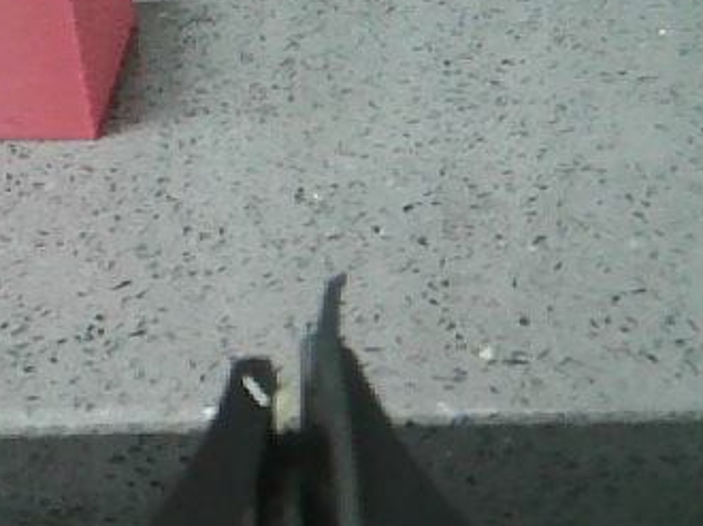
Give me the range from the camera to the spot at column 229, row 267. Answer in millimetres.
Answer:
212 mm
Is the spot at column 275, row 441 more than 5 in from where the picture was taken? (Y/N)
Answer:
N
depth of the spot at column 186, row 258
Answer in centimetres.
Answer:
21.5 cm
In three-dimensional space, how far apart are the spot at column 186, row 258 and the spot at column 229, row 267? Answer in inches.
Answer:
0.4 in
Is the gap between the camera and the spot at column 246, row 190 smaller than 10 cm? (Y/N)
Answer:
N
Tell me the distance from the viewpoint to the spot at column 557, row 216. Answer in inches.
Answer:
8.8 in
